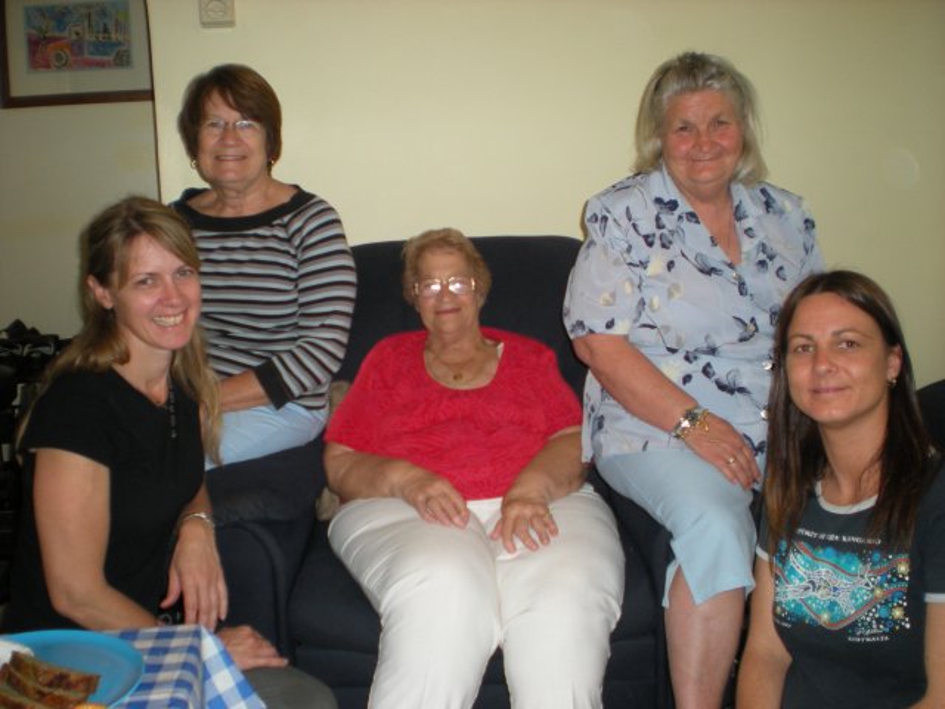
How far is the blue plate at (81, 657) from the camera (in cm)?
89.3
